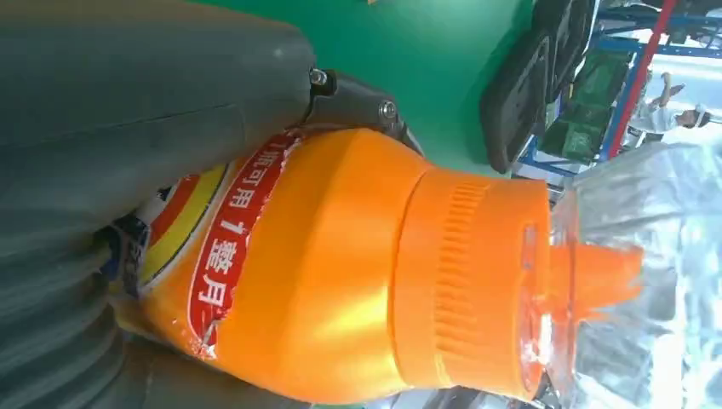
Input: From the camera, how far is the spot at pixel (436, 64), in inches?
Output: 20.7 inches
